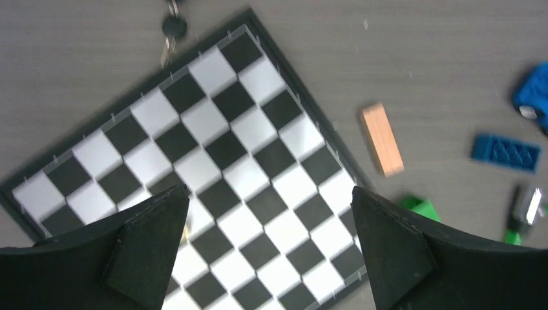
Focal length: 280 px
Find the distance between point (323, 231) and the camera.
about 301 mm
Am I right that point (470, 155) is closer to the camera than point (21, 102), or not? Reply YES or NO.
NO
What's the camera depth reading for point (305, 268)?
about 303 mm
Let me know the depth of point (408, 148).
about 321 mm
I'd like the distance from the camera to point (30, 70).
about 283 mm
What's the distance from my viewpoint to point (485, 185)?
about 333 mm
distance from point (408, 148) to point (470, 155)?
about 79 mm
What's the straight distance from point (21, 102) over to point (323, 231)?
about 343 mm
